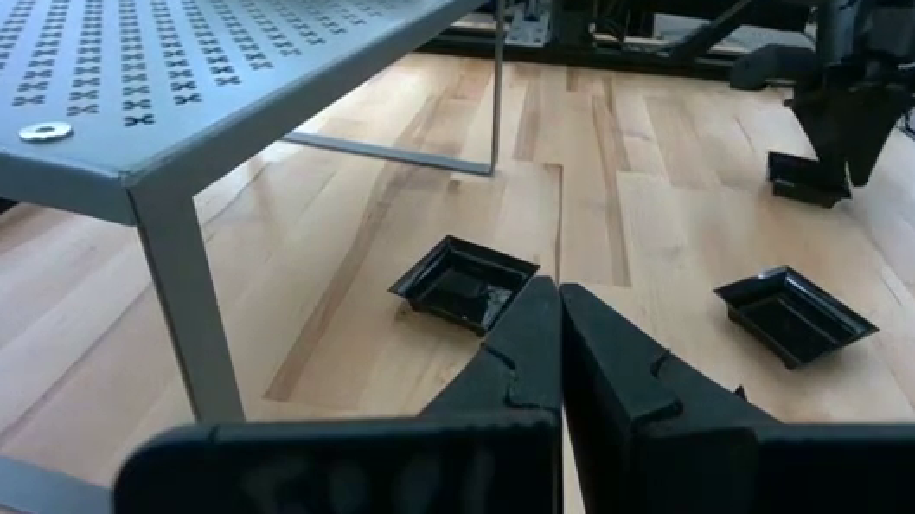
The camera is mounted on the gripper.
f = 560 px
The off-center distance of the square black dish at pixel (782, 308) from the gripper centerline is 14.5 cm right.
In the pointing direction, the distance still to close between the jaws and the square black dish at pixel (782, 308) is 18.8 cm.
